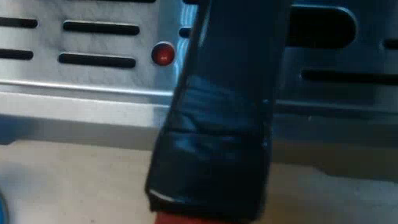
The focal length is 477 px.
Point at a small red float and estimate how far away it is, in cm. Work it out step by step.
Position in the image: (163, 53)
Edge pixels: (163, 41), (163, 66)
Size in the image = 66 - 41 = 25 px
True size ~ 1.1 cm
Distance = focal length * true size / size in the image = 477 * 1.1 / 25 = 21.0 cm
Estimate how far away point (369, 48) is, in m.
0.208
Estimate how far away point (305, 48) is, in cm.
21.1
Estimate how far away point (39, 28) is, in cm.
22.7
